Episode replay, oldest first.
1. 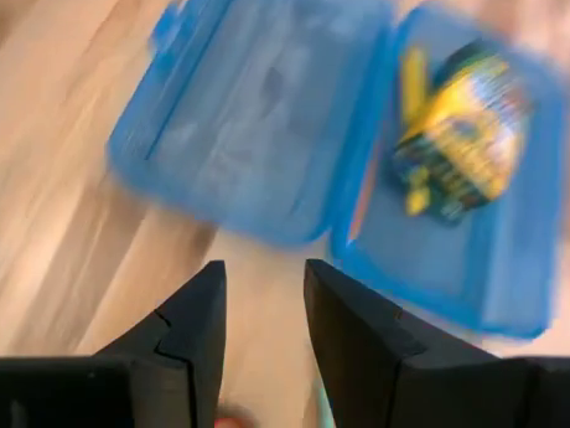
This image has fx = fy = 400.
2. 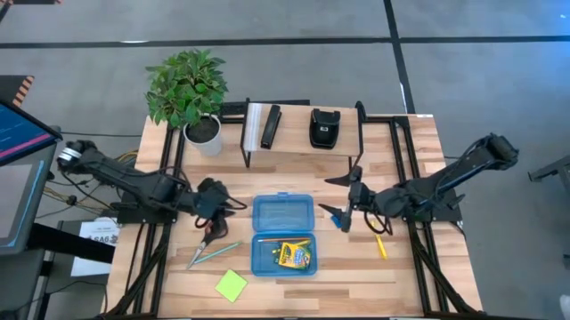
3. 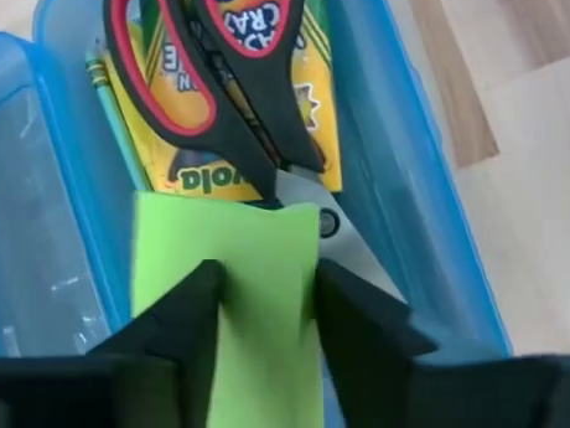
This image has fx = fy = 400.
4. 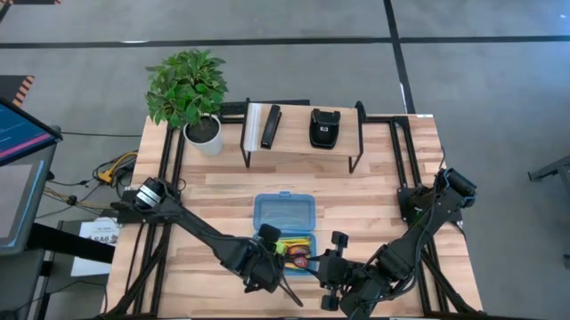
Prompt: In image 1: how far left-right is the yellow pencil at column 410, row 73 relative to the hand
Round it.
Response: 13 cm right

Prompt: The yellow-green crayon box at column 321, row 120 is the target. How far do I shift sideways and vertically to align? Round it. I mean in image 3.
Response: 2 cm right; 4 cm up

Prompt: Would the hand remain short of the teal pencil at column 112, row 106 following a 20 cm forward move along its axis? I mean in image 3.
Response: No

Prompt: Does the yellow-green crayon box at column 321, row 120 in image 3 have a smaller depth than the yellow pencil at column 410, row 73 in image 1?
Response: Yes

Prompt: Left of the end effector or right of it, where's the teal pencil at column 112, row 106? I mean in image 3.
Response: Left

